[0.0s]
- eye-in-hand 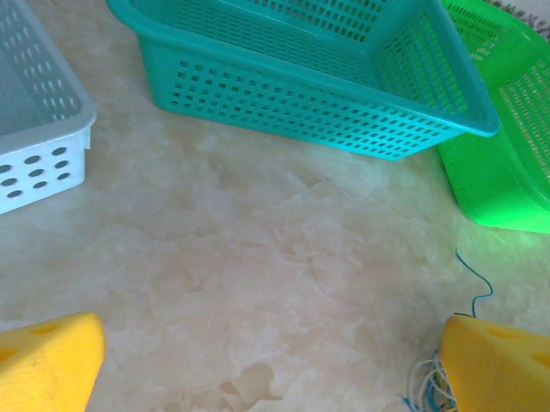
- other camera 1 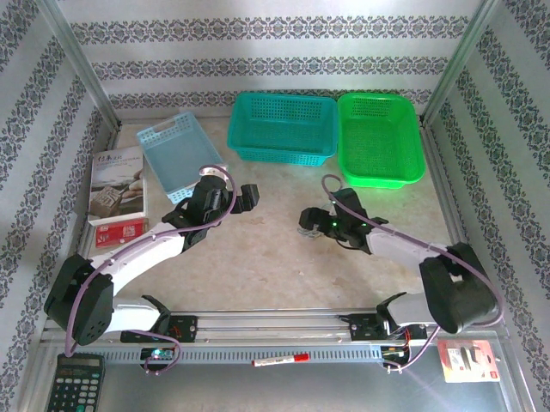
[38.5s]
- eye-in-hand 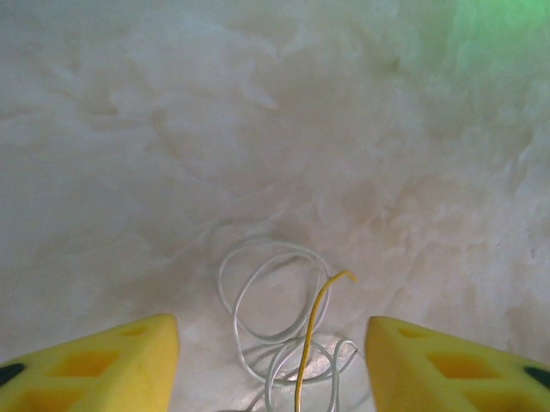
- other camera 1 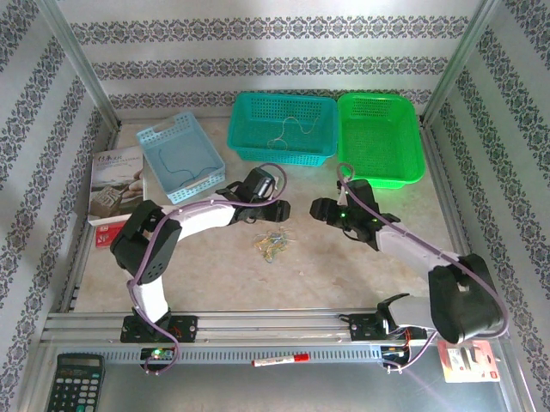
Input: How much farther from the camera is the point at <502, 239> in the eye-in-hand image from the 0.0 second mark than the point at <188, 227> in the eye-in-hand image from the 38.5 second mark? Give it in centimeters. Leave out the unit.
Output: 27.7
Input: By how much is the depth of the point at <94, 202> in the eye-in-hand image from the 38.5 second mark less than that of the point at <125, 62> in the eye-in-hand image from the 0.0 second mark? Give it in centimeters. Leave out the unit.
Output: 19.0
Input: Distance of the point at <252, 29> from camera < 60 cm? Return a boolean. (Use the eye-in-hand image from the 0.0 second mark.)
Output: True
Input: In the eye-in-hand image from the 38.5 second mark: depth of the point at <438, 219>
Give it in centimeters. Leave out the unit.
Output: 19.2
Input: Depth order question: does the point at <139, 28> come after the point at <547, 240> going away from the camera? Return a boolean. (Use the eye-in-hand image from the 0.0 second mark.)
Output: False
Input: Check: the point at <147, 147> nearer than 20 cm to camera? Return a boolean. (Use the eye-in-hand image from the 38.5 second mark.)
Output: True
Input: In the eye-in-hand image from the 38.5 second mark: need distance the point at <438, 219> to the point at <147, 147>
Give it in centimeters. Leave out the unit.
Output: 15.9
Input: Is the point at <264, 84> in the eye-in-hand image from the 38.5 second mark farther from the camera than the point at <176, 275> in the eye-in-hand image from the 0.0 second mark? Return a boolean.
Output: False
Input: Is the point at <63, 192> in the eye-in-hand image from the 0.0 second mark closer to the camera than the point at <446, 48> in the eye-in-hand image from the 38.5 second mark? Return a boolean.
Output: False
